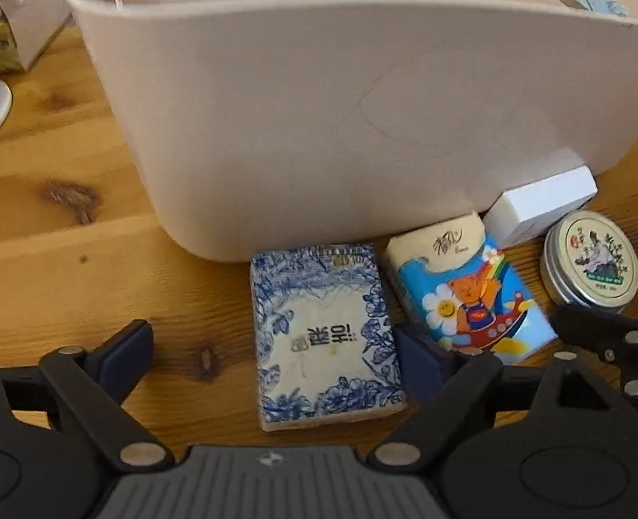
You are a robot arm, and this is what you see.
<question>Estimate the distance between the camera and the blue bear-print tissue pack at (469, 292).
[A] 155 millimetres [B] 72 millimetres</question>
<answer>[A] 155 millimetres</answer>
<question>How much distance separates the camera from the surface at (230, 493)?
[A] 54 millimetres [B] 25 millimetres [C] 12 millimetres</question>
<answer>[A] 54 millimetres</answer>
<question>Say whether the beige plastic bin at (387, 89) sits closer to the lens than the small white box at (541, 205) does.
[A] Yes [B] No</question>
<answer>[A] Yes</answer>
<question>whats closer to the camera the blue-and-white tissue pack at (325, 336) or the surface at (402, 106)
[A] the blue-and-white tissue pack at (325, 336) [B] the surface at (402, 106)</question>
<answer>[B] the surface at (402, 106)</answer>
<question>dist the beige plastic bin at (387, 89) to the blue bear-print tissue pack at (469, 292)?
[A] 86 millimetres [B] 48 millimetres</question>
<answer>[A] 86 millimetres</answer>
